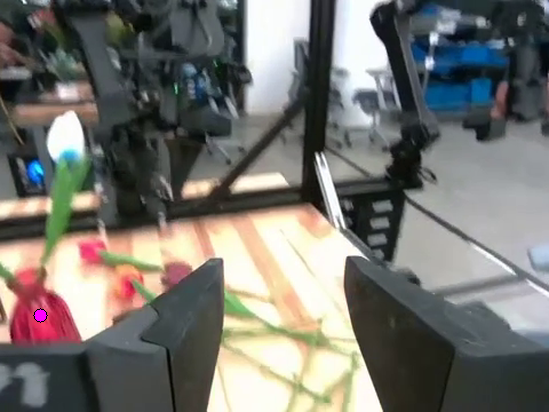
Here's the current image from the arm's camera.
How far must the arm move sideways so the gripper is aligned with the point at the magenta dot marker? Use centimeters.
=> 22.7 cm to the left
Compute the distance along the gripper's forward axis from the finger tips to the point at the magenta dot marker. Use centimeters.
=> 21.5 cm
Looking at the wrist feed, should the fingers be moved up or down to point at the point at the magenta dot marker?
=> down
